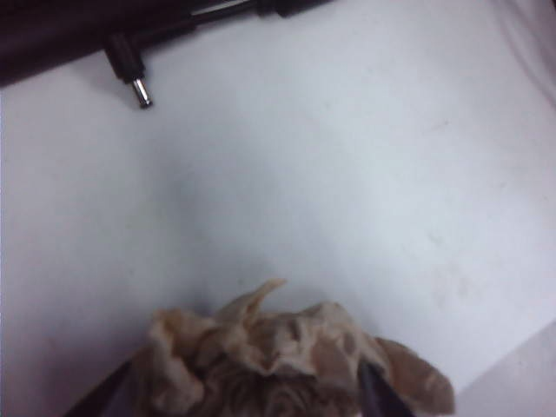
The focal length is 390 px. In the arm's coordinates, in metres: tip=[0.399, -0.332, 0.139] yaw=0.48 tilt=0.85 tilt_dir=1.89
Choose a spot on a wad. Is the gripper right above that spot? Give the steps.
Wad: at (278, 356)
Going straight down, the gripper lands at: (242, 365)
Gap right in the image: about 0.009 m
Gap up in the image: about 0.002 m
Image right, in the arm's axes = (cos(yaw), sin(yaw)) = (cos(0.48), sin(0.48)) = (0.887, 0.462)
Image up, in the arm's axes = (-sin(yaw), cos(yaw)) = (-0.462, 0.887)
Move = gap right * image right + gap up * image up = 0.009 * (0.887, 0.462) + 0.002 * (-0.462, 0.887) = (0.007, 0.006) m
New position = tip + move = (0.399, -0.332) + (0.007, 0.006) = (0.406, -0.326) m
Distance to move = sqrt(0.007^2 + 0.006^2) = 0.009 m
Lined up (within 0.02 m)? 0.009 < 0.02, so yes
